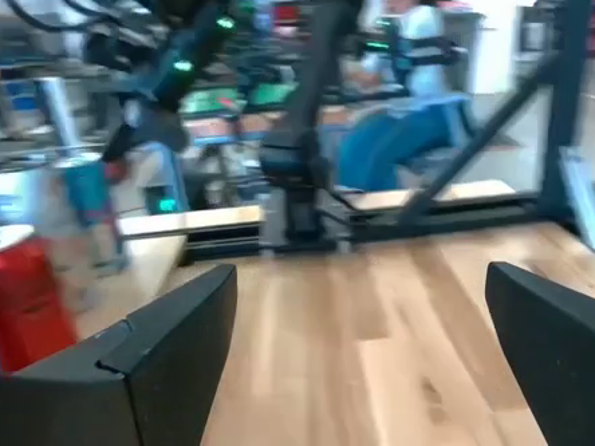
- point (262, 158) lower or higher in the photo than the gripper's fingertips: higher
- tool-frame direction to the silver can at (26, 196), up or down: down
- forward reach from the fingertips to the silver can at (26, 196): 26.8 cm
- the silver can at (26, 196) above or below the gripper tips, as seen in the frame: above
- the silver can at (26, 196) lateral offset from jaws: 28.0 cm to the left
